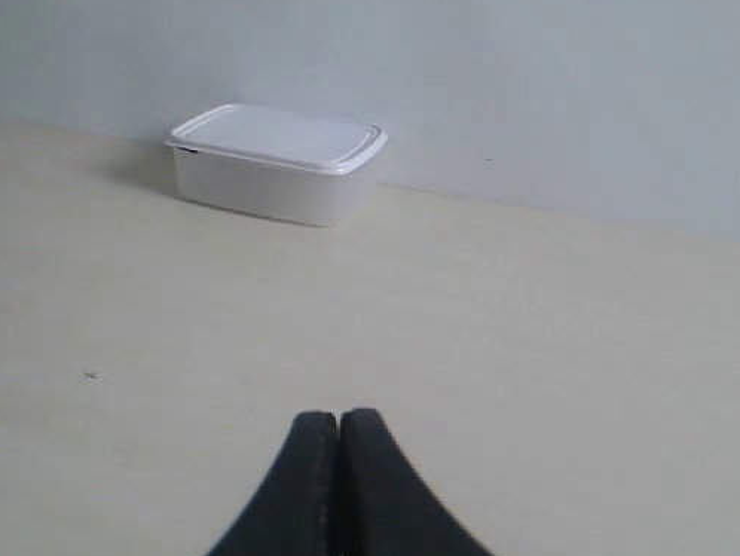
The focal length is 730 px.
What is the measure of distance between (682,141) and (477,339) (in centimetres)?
27.6

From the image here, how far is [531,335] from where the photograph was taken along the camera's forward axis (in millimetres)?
528

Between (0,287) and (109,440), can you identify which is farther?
(0,287)

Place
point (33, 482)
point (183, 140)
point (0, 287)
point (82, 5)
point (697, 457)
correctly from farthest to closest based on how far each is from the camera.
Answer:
point (82, 5)
point (183, 140)
point (0, 287)
point (697, 457)
point (33, 482)

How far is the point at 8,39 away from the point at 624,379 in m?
0.725

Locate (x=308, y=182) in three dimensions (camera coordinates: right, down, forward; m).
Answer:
(-0.053, -0.083, 0.630)

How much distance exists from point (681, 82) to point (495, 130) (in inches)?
6.12

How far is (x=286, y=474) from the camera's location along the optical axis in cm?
9.4

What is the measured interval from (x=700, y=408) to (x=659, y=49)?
300 millimetres

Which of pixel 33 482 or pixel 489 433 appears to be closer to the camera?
pixel 33 482

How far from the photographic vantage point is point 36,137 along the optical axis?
80.5 centimetres

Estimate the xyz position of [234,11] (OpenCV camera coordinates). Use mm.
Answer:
(-132, -259, 701)

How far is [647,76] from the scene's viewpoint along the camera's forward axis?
622 mm

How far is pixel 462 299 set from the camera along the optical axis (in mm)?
564

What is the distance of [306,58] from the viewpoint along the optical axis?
0.704 m

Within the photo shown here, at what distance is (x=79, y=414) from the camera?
0.423m

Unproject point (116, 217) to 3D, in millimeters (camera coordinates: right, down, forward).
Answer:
(-227, -54, 645)

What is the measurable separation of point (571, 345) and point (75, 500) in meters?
0.333

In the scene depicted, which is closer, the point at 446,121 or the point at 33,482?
the point at 33,482

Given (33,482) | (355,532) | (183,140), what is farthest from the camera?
(183,140)

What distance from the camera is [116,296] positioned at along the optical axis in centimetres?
53.5

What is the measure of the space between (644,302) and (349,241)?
0.239m

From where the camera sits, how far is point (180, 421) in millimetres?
424
